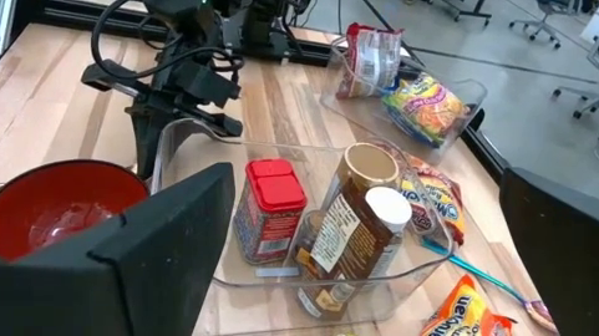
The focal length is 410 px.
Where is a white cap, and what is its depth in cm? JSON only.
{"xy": [386, 200], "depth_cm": 37.3}
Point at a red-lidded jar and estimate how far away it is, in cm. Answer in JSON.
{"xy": [273, 203], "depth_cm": 36.4}
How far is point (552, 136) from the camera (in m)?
3.06
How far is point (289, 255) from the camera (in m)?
0.41
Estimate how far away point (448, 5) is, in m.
5.17
